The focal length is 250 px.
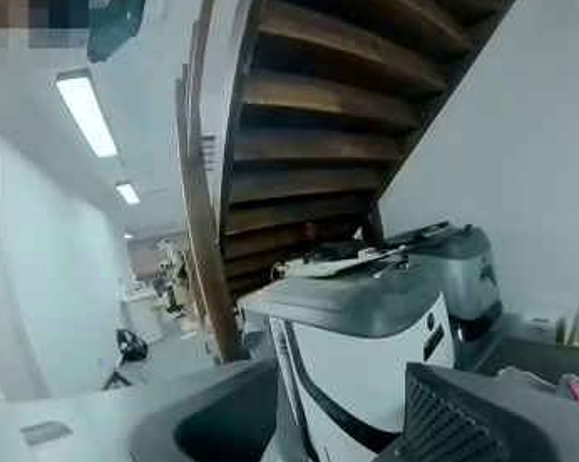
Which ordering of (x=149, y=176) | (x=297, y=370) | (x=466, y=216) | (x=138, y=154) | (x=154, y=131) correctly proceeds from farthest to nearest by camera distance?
(x=149, y=176) > (x=138, y=154) > (x=154, y=131) > (x=466, y=216) > (x=297, y=370)

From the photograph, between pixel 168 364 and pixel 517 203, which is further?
pixel 168 364

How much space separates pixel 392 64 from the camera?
3.198ft

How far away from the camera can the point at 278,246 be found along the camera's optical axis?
6.408 feet

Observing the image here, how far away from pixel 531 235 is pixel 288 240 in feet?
5.15

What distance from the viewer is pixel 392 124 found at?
133.7 cm

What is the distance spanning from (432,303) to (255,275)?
1.52 meters

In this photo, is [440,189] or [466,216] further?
[440,189]

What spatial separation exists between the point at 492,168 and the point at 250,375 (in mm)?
1541

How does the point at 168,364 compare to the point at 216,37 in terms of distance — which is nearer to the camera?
the point at 216,37

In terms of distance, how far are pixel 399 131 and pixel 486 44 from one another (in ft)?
2.45

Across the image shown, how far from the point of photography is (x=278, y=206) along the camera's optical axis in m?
1.65

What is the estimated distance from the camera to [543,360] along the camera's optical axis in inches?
13.55

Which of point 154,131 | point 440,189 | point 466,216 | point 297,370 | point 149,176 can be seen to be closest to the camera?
point 297,370

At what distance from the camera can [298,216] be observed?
1.71 meters

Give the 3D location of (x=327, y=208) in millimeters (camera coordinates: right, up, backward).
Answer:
(268, 165, -1810)

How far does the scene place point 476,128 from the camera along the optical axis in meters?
1.12

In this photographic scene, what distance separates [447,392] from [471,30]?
1742 mm

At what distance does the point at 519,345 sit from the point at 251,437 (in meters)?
0.72

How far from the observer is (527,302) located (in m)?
0.97

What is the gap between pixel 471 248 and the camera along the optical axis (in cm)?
96.3

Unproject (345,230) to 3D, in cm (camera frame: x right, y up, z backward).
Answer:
(46.8, 0.9, -208.6)

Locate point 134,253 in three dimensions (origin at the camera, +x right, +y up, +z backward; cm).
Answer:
(-305.3, -41.4, -476.4)
